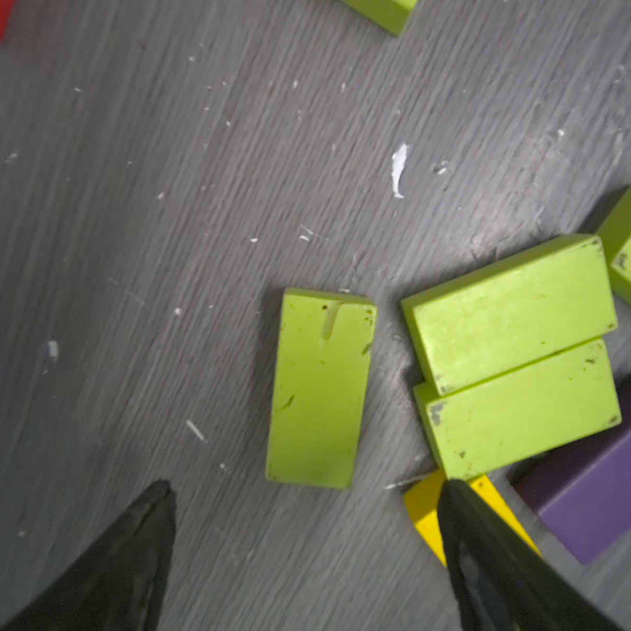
Where do I need to move, side to side and up and down, to be pointing at the lone lime block at (320, 388)? Give it in mm.
6 right, 15 up

I want to touch the yellow block at (425, 512). How should I move, in my own frame? Give it in mm.
42 right, 27 down, 15 forward

What's the distance between the gripper's fingertips and the purple block at (622, 468)? Give it in mm.
110

